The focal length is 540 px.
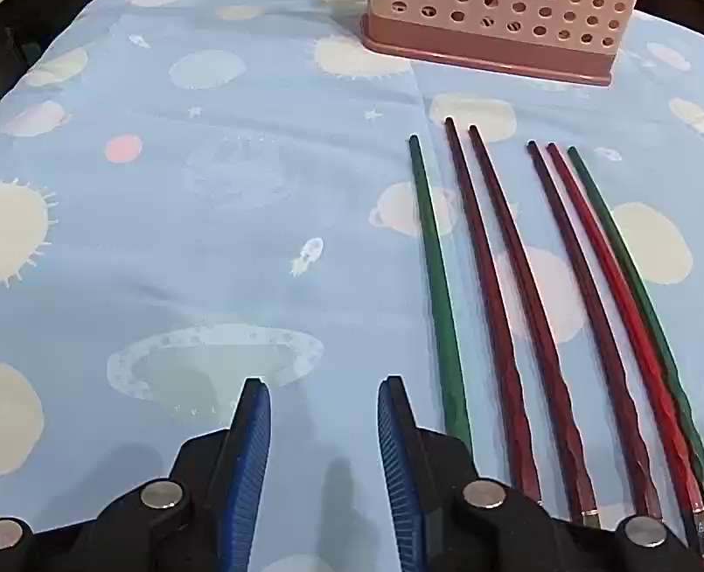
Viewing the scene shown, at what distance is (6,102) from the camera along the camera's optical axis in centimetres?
26.1

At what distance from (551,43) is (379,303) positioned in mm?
236

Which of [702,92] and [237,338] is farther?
[702,92]

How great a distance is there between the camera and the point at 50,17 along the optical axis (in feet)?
1.605

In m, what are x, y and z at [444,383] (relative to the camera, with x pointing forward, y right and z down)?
(0.184, 0.032, 0.034)

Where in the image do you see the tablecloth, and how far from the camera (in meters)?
[112,227], 0.209 meters

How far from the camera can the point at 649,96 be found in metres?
0.340

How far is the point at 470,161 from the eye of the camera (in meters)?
0.261

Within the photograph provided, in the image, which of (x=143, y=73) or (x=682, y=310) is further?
(x=143, y=73)

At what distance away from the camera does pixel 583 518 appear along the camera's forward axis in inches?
6.09

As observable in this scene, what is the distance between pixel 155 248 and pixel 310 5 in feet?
0.825

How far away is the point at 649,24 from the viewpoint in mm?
454

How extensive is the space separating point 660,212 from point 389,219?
15.5 centimetres

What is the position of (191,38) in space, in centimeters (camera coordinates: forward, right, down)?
(31.3, -10.4, -16.0)

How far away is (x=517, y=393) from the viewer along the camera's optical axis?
18.1cm

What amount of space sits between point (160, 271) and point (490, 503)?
16.0 centimetres

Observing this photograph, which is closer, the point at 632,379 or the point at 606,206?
the point at 632,379

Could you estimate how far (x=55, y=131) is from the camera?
0.799 ft
